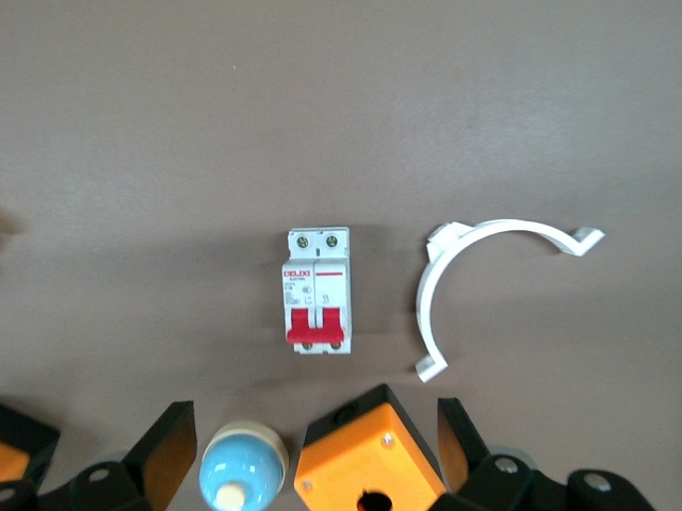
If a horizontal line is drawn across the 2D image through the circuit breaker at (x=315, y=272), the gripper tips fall below it.
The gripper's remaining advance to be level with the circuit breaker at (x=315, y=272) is 7 cm.
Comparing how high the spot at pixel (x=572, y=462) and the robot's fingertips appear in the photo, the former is lower.
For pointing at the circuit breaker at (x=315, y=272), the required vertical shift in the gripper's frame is up.
